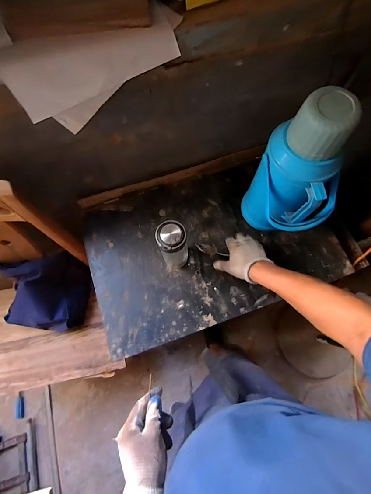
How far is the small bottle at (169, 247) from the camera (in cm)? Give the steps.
Opposite edges: (164, 221), (183, 266)
Real span across the view ≈ 12.4 cm
Span in pixels = √((183 − 164)² + (266 − 221)²) = 49 px
Focal length ≈ 240 px
Distance = focal length × real span ÷ span in pixels = 240 × 12.4 ÷ 49 = 60.7 cm
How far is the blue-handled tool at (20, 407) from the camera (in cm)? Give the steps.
Opposite edges: (19, 392), (19, 419)
Real span across the view ≈ 14.0 cm
Span in pixels = 419 − 392 = 27 px
Distance = focal length × real span ÷ span in pixels = 240 × 14.0 ÷ 27 = 124.4 cm
